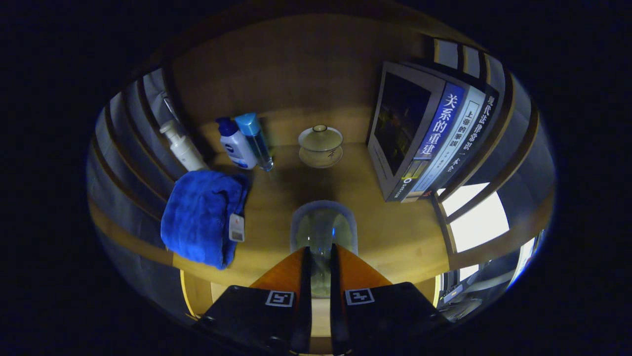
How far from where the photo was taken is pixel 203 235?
0.181 meters

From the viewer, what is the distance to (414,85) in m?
0.136

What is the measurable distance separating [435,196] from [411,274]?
0.174 meters

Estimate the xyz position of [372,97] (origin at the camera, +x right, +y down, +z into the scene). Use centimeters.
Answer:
(10.5, -20.6, 27.5)

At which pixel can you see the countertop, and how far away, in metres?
(395, 232), 0.245 metres

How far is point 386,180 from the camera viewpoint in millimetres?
277

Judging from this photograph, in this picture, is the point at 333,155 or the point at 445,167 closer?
the point at 445,167

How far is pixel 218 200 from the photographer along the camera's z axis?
0.207 metres

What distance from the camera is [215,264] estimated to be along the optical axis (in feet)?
0.580

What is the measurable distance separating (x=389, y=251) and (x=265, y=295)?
0.742 ft

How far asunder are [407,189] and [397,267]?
0.149 m

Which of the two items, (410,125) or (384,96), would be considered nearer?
(410,125)

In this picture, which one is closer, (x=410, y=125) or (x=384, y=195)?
(x=410, y=125)

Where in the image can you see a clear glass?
[323, 228]

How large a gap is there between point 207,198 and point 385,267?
300 millimetres

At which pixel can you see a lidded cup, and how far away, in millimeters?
(321, 145), 286 millimeters

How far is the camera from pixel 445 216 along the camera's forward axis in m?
0.230

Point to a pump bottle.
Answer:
(181, 147)

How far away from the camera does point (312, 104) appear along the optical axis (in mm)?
293

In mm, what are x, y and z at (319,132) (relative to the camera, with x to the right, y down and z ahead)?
(-3, -112, 288)

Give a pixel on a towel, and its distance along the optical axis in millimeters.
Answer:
(202, 215), 189 millimeters

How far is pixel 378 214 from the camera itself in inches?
10.58
